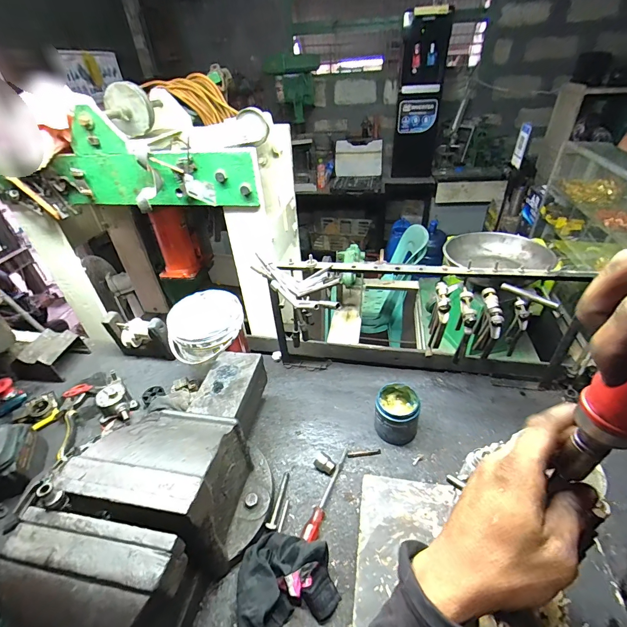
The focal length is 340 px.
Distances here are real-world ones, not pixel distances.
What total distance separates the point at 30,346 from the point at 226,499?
0.80 m

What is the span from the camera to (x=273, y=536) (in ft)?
1.89

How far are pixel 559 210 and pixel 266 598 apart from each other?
54.52 inches

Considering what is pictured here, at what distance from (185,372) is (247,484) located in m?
0.41

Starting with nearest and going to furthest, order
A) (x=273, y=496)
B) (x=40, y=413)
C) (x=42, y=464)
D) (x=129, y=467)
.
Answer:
(x=129, y=467) → (x=273, y=496) → (x=42, y=464) → (x=40, y=413)

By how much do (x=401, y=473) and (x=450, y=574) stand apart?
504mm

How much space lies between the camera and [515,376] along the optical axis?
838mm

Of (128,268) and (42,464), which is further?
(128,268)

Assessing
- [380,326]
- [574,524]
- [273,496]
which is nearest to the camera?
[574,524]

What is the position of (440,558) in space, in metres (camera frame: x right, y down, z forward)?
(0.090, 0.173, 0.238)

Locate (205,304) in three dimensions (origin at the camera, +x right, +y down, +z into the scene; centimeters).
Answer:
(-27.5, -2.3, 85.8)

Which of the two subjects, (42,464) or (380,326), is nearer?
(42,464)

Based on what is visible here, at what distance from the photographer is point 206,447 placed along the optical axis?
481 millimetres

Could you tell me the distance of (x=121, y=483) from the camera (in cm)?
42.9

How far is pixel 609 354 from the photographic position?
0.16 m

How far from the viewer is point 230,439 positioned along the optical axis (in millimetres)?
574

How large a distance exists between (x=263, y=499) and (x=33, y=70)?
2698mm

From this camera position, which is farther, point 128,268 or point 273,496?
point 128,268

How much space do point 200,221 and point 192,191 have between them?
1.104 feet

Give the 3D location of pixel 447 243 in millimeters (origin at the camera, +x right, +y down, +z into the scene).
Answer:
(375, -195, 945)

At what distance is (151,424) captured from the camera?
0.56m

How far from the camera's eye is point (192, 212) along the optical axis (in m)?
1.10

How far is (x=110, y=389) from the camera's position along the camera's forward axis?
841mm
